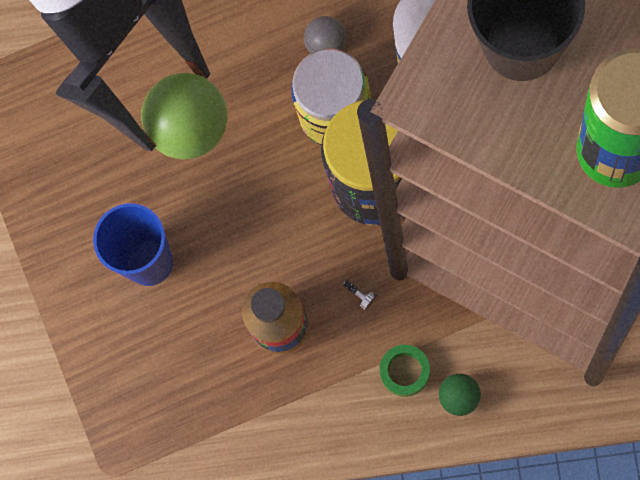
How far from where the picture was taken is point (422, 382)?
1652 mm

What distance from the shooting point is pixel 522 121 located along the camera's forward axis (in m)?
1.164

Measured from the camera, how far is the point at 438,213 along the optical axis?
1.425 m

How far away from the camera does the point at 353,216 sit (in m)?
1.687

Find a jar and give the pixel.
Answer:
[326,88]

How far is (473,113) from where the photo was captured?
1168 millimetres

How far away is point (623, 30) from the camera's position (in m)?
1.172

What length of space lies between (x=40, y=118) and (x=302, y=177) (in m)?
0.273

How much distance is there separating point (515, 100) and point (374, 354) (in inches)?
21.94

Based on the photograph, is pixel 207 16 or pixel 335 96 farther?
pixel 207 16

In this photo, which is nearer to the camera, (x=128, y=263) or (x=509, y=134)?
(x=509, y=134)

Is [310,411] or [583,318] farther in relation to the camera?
[310,411]

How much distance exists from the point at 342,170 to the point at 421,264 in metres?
0.161

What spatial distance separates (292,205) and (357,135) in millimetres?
164

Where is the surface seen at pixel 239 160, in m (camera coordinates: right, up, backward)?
(-0.080, 0.079, -1.734)

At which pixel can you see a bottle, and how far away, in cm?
[275,317], 157.8 cm

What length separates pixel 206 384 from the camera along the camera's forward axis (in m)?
1.688

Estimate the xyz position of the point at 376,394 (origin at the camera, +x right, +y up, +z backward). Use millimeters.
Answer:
(54, -148, -1674)

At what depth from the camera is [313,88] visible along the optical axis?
1.637 m
